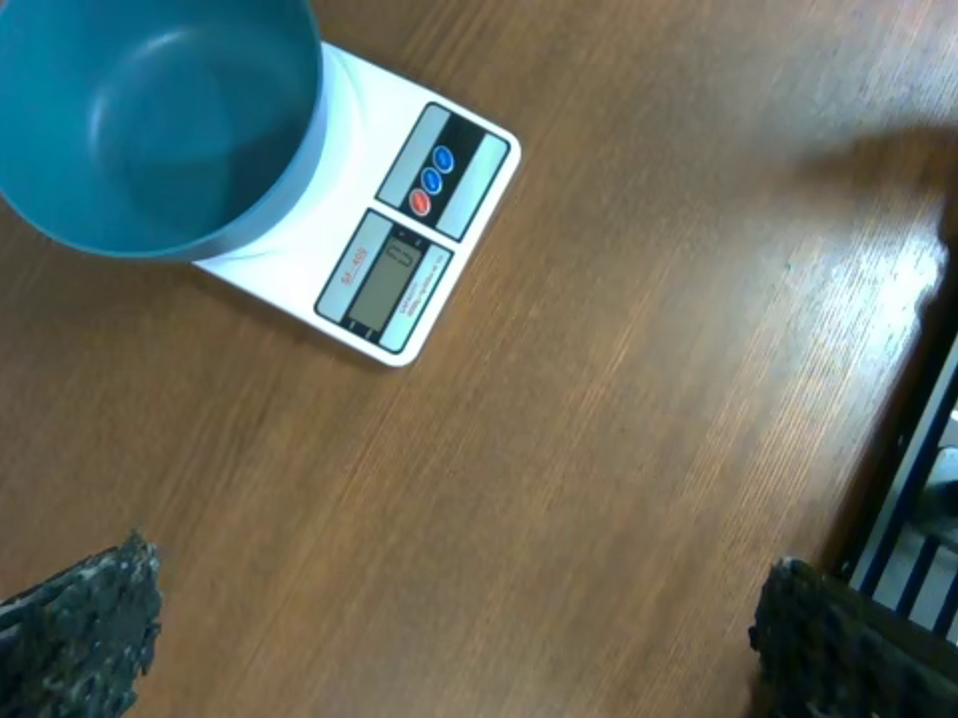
<question>Is the blue bowl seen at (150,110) less than 20 centimeters from the gripper's fingertips? (Y/N)</question>
<answer>N</answer>
<question>Looking at the image, how far left or right of the fingertips is the white scale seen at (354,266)? Give it in centimetres. A rough figure will do.</question>
<answer>6 to the left</answer>
<question>How much more must the gripper move forward for its fingers to be level with the white scale? Give it in centimetres. A rough figure will do. Number only.</question>
<answer>28</answer>
